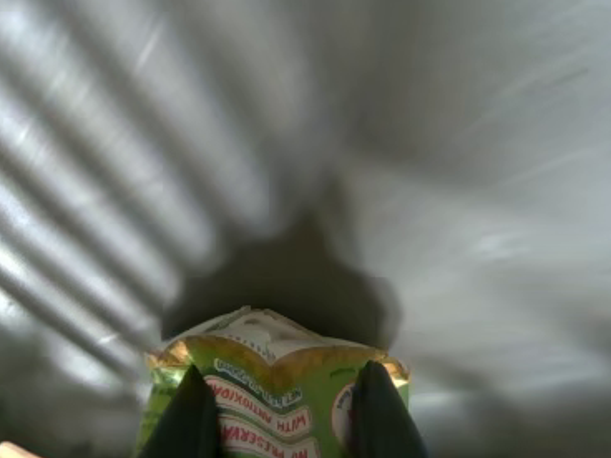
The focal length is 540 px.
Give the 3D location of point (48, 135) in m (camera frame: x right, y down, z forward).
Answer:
(-0.041, -0.015, 0.082)

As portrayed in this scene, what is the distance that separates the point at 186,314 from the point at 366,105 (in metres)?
0.060

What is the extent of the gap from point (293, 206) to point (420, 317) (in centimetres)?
3.7

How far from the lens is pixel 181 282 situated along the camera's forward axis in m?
0.105

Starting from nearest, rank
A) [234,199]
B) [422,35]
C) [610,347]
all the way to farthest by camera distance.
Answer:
[422,35]
[234,199]
[610,347]

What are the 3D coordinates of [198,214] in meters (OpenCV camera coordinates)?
(-0.019, -0.002, 0.093)

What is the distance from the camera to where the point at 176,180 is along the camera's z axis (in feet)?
0.287

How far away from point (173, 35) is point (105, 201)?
0.113 ft

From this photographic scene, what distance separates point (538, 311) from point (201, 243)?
6.4 cm

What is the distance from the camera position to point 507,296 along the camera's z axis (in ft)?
0.335

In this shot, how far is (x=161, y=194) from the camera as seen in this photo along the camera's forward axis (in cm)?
9.0

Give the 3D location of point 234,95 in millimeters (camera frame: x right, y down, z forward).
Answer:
(-10, -19, 77)

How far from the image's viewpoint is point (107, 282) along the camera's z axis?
106mm

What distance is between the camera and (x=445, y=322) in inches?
4.27

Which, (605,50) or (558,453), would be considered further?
(558,453)

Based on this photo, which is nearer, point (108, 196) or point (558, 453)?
point (108, 196)

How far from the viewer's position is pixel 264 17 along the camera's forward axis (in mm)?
68

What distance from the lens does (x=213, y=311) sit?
0.110m

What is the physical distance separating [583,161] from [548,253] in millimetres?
19

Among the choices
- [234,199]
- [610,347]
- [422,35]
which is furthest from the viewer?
[610,347]

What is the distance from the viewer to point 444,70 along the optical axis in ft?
0.238

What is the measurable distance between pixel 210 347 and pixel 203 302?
0.96 inches

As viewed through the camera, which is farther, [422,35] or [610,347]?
[610,347]
